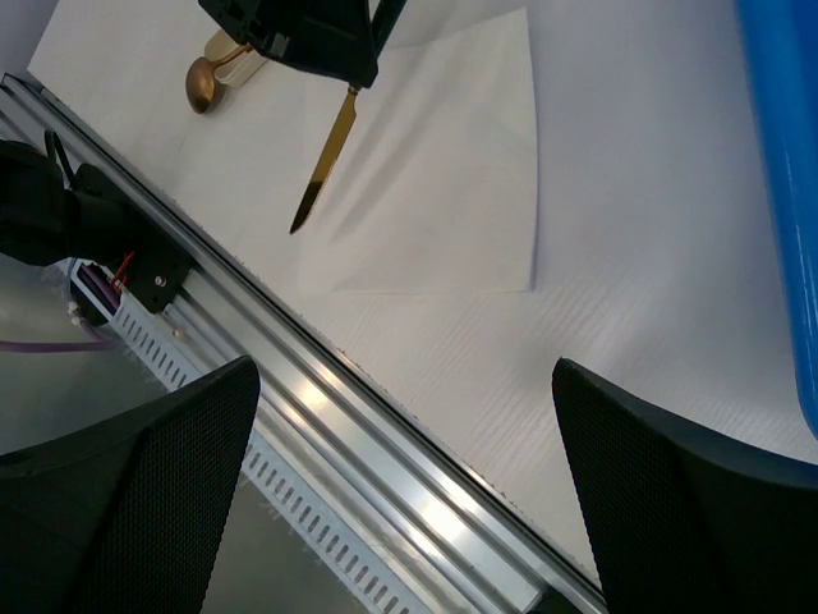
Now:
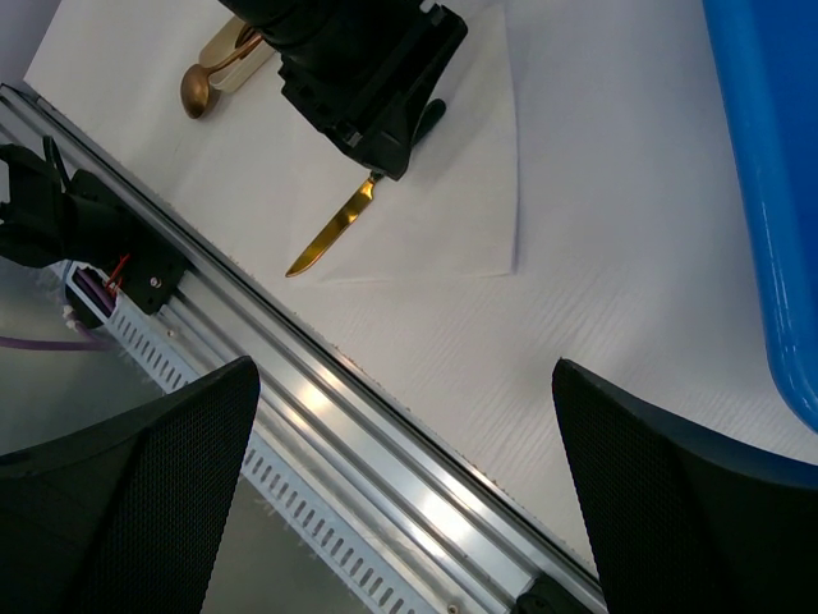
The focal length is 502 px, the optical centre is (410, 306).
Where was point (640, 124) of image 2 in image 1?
[662, 127]
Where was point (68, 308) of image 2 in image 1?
[73, 305]
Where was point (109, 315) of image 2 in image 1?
[114, 312]
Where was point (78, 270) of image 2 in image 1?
[83, 266]
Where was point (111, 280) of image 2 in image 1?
[116, 278]
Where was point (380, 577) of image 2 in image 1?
[385, 585]
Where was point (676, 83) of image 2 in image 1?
[701, 84]
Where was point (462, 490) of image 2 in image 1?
[468, 499]
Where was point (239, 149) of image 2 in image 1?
[245, 145]
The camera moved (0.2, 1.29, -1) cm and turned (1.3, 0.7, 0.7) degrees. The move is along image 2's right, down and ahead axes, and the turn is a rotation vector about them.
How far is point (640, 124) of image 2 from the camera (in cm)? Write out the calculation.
In image 1: (662, 127)
Lens distortion: small
Without the rotation = (662, 127) rotated by (-1.3, -0.7, -0.7) degrees = (650, 138)
Parallax in y = 138 - 124 = 14 px
Pixels from centre = 138 - 306 = -168 px
Depth = (focal length * move down - pixels from centre * move ahead) / parallax = (502 * 1.29 - (-168) * (-1)) / 14 = (647.58 - 168) / 14 = 479.58 / 14 = 34.3 cm
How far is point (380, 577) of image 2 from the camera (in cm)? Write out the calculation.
In image 1: (385, 585)
Lens distortion: small
Without the rotation = (385, 585) rotated by (-1.3, -0.7, -0.7) degrees = (382, 601)
Parallax in y = 601 - 577 = 24 px
Pixels from centre = 601 - 306 = 295 px
Depth = (focal length * move down - pixels from centre * move ahead) / parallax = (502 * 1.29 - 295 * (-1)) / 24 = (647.58 - (-295)) / 24 = 942.58 / 24 = 39.3 cm
